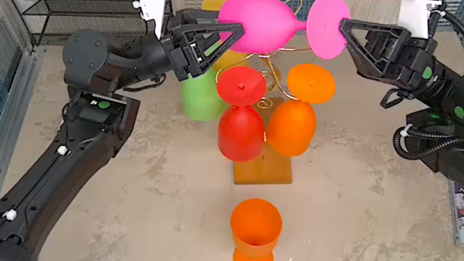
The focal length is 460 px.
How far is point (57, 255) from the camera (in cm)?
87.1
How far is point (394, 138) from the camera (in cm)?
62.8
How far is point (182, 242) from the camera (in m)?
0.892
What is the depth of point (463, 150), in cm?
56.9
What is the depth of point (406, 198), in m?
0.944
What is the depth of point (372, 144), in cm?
102.1
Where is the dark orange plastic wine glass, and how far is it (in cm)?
(256, 225), 79.6 cm
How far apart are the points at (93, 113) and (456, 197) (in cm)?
73.9
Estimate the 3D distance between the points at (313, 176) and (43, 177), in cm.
61.5
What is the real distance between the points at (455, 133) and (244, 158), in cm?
35.4
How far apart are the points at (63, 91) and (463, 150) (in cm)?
89.3
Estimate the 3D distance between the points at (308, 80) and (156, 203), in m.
0.437
